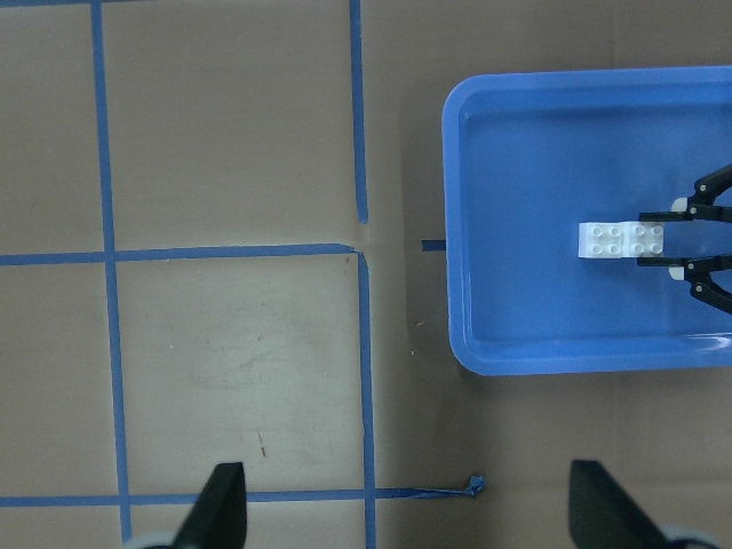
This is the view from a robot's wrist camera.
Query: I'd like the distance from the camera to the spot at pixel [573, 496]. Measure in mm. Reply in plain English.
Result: Maybe 142 mm.
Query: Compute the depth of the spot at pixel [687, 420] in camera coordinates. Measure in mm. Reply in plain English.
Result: 510 mm.
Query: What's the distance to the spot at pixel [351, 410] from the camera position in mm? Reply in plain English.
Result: Looks like 512 mm.
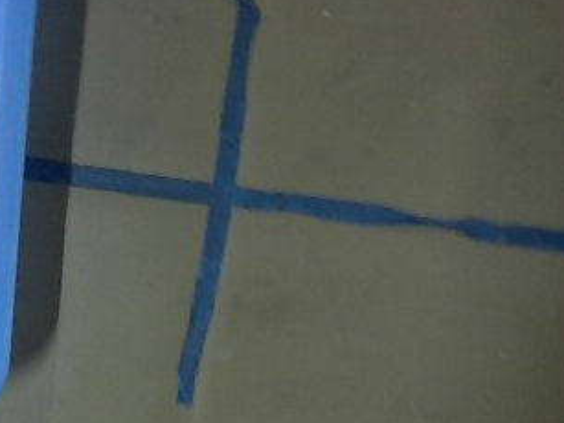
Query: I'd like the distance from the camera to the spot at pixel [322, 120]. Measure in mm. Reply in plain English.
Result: Maybe 369 mm.
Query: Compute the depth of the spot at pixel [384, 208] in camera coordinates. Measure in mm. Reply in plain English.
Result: 380 mm.
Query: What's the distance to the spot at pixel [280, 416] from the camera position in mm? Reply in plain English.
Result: Looks like 398 mm.
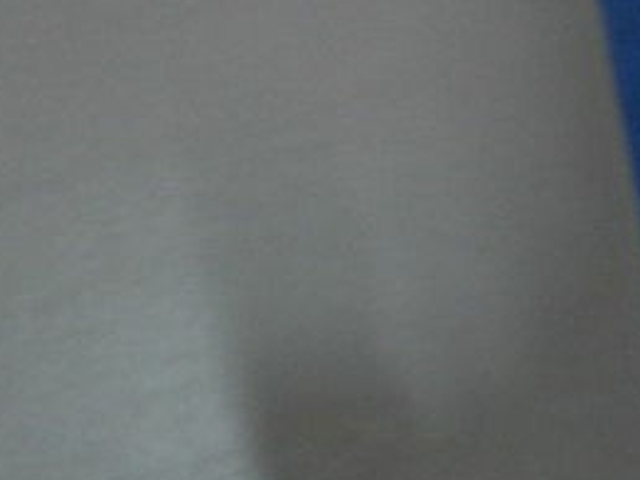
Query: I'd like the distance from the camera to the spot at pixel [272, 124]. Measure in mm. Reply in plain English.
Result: Maybe 196 mm.
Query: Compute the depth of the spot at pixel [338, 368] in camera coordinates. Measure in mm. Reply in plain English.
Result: 196 mm.
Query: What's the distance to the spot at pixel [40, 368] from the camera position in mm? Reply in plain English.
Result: Looks like 203 mm.
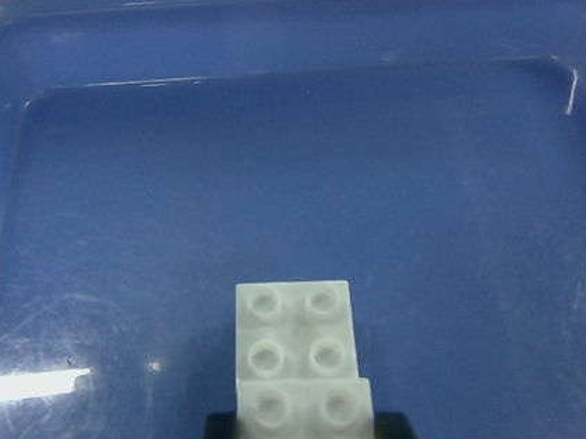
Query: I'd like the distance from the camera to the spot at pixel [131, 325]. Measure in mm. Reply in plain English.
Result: Maybe 198 mm.
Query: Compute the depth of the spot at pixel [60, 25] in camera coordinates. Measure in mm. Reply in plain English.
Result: 240 mm.
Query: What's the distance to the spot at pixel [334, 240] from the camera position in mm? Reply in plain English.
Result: Looks like 217 mm.
